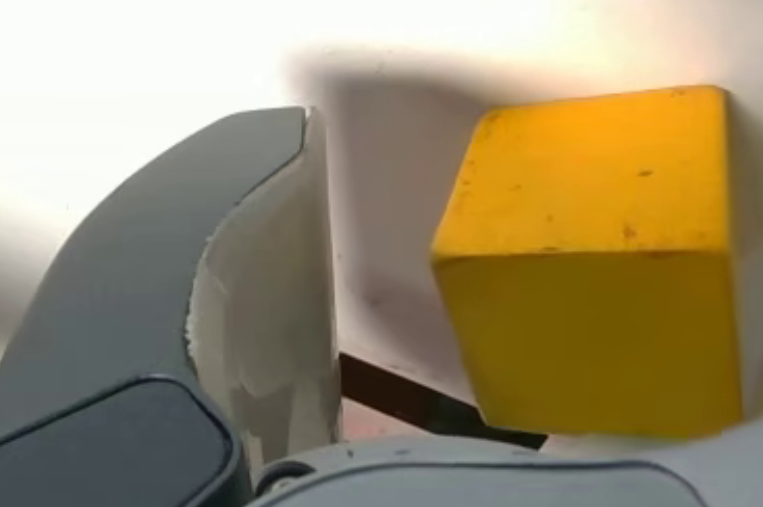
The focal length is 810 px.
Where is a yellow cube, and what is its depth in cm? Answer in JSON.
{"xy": [603, 252], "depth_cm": 10.5}
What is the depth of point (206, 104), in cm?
17.1
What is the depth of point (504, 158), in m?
0.13
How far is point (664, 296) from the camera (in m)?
0.11
